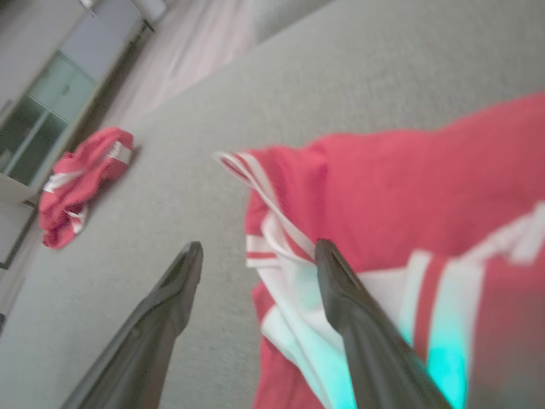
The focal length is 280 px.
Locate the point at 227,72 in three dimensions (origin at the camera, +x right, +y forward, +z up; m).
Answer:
(-0.056, 0.352, 0.161)

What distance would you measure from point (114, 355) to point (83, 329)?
25.9 centimetres

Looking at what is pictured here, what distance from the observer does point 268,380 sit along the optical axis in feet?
0.417

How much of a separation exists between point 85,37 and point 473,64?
2.735 meters

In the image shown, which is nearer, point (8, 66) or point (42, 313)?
point (42, 313)

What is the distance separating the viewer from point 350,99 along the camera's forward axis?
7.76 inches

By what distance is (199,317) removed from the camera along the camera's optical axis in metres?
0.179

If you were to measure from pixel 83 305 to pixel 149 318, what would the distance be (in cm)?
26.7

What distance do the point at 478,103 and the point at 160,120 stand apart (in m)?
0.360

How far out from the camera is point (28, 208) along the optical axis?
1.857m

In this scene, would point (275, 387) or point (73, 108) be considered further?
point (73, 108)

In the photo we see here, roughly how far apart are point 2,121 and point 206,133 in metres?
2.157

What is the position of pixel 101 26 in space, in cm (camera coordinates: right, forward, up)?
(-137.1, 222.7, 143.0)

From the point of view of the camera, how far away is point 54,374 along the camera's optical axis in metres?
0.253

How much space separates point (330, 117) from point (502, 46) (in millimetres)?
96

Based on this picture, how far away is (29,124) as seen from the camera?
1774 millimetres

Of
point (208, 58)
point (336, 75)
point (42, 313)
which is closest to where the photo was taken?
point (336, 75)

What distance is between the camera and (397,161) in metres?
0.105

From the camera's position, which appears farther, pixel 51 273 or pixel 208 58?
pixel 208 58

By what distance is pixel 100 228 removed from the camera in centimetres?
32.6

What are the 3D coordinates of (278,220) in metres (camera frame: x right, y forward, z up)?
(0.002, 0.115, -0.007)

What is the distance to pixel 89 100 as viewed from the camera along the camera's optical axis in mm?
2057

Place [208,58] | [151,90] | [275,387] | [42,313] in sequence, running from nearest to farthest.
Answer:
[275,387] < [42,313] < [208,58] < [151,90]
